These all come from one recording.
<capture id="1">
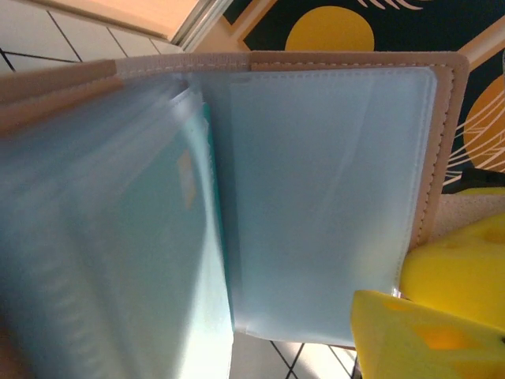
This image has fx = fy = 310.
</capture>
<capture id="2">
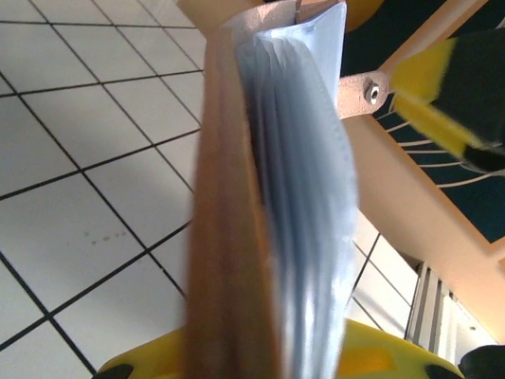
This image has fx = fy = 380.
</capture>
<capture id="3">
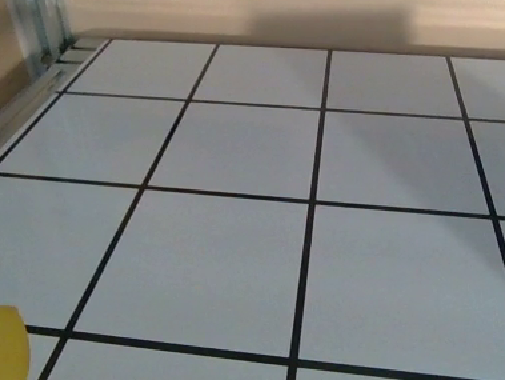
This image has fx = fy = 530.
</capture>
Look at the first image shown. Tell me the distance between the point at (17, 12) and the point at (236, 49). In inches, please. around 16.3 in
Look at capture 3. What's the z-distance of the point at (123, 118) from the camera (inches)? around 14.7 in
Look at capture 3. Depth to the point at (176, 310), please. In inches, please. around 9.7 in
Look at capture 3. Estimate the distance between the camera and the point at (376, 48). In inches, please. around 18.7 in
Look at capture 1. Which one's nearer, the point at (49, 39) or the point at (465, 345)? the point at (465, 345)
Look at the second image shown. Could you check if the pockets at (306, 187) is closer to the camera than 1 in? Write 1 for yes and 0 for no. 0
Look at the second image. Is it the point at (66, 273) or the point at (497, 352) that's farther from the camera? the point at (497, 352)
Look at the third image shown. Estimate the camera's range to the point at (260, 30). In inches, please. around 19.1 in
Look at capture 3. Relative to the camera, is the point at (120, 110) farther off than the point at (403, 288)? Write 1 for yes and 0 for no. 1
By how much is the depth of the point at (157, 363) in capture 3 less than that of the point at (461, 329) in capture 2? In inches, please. 15.5 in
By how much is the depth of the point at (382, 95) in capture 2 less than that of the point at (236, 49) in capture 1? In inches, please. 20.0 in
